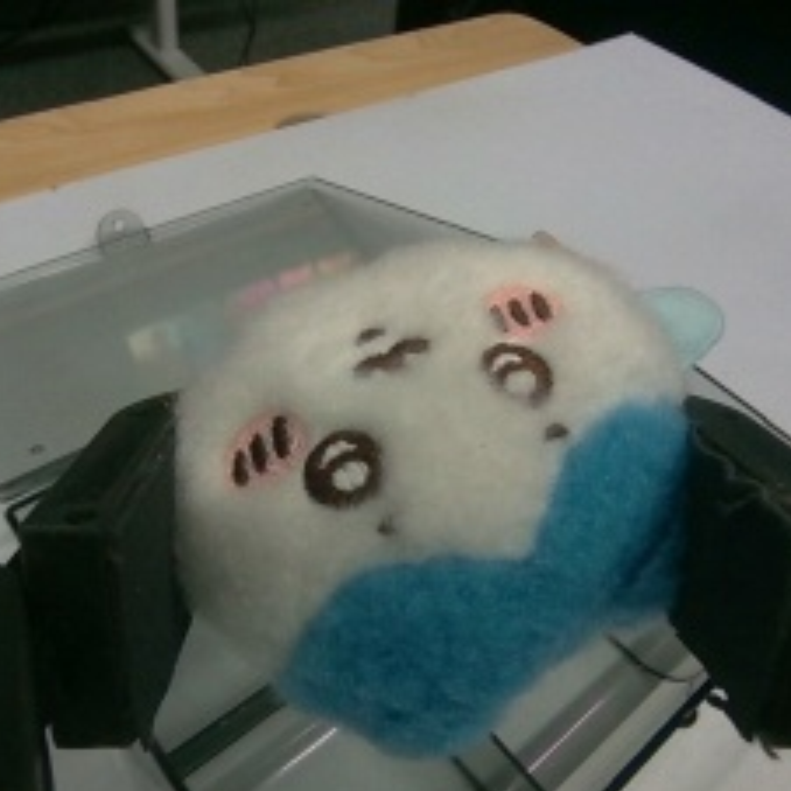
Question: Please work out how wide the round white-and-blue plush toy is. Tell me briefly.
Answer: It's about 5.4 cm across.

